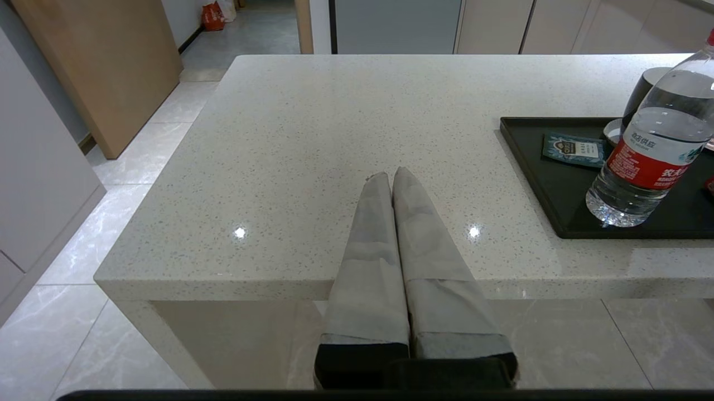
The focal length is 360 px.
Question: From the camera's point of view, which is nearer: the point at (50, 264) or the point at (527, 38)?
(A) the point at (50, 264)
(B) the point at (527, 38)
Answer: A

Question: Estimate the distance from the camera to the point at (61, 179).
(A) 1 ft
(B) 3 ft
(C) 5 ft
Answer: C

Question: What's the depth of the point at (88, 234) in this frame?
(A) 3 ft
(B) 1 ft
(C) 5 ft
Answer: C

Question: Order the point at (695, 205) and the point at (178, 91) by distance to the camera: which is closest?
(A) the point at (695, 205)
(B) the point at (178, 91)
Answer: A

